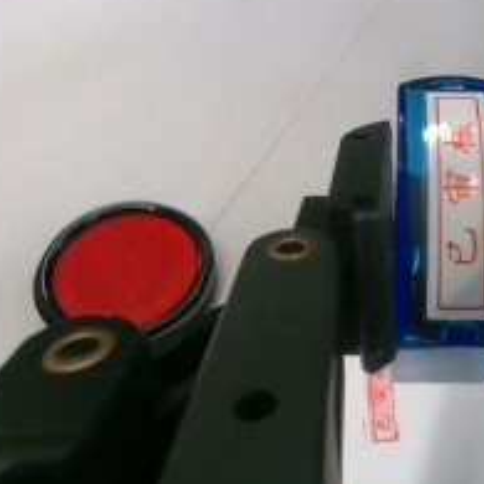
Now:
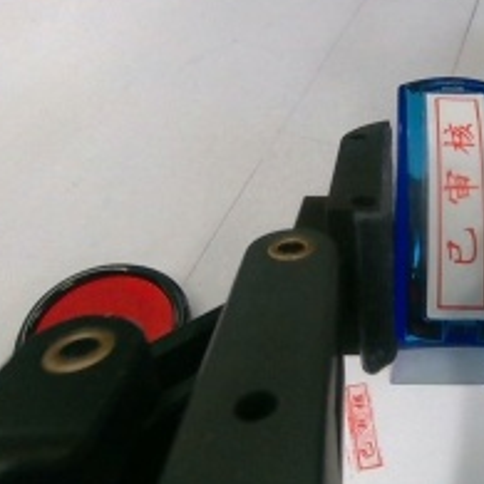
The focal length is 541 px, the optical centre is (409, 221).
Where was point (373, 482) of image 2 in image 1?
[389, 456]
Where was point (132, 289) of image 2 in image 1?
[157, 229]
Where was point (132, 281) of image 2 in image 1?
[158, 222]
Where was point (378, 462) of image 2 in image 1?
[394, 436]
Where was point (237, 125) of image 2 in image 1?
[277, 72]
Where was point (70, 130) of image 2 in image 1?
[108, 60]
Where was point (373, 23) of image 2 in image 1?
out of view
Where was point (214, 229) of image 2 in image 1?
[246, 177]
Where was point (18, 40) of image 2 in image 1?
out of view
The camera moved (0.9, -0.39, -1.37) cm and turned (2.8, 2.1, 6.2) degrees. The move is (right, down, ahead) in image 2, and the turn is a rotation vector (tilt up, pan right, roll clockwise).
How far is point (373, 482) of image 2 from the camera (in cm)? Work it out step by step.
Same point in image 1: (389, 456)
Lens distortion: small
Corrected for the turn = (389, 456) rotated by (-2.8, -2.1, -6.2) degrees = (396, 490)
Parallax in x = 396 − 373 = 23 px
Pixels from centre = 396 − 409 = -13 px
Depth = (focal length × move right − pixels from centre × move ahead) ÷ parallax = (541 × 0.9 − (-13) × (-1.37)) ÷ 23 = (486.9 − 17.81) ÷ 23 = 469.09 ÷ 23 = 20.4 cm
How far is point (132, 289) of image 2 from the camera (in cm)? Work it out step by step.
Same point in image 1: (157, 229)
Lens distortion: small
Corrected for the turn = (157, 229) rotated by (-2.8, -2.1, -6.2) degrees = (135, 285)
Parallax in y = 285 − 289 = -4 px, too small to triangulate
Estimated depth ≈ 24.3 cm
